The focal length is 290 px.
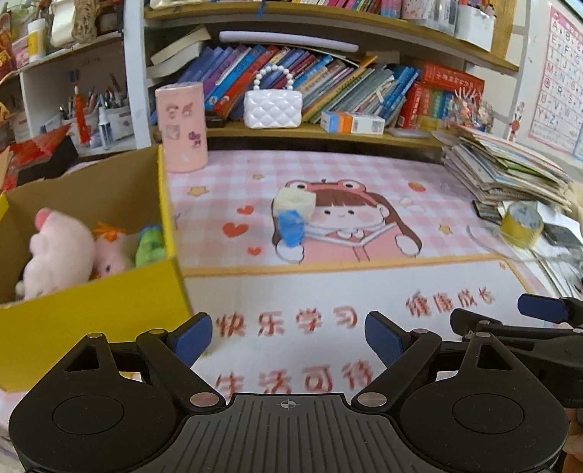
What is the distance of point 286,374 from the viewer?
21.9cm

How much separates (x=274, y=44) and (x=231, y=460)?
683mm

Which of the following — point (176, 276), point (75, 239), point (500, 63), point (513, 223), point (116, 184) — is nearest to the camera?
point (176, 276)

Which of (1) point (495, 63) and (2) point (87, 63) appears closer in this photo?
(1) point (495, 63)

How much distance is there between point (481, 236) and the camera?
1.322ft

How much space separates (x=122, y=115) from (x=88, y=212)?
0.482 metres

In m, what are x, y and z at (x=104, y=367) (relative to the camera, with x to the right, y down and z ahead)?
(-0.054, 0.038, 0.063)

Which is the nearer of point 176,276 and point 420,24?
point 176,276

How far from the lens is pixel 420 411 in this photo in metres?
0.051

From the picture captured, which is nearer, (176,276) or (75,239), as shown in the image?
(176,276)

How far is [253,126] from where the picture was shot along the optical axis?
578mm

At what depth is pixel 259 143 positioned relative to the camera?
66.7cm

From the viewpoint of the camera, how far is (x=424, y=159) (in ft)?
2.202

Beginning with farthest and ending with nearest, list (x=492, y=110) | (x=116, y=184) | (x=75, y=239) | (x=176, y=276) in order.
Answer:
(x=492, y=110)
(x=116, y=184)
(x=75, y=239)
(x=176, y=276)

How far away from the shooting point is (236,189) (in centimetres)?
45.4

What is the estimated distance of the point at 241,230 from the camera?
0.369 m

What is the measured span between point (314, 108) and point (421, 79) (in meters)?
0.312

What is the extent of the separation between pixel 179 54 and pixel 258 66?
179 millimetres

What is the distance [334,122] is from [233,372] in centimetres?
54.5

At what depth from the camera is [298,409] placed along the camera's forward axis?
56mm

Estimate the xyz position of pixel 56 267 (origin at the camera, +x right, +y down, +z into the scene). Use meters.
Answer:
(-0.210, 0.025, 0.191)

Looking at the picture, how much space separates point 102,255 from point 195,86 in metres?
0.327

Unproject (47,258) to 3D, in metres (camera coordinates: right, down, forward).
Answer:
(-0.220, 0.017, 0.186)
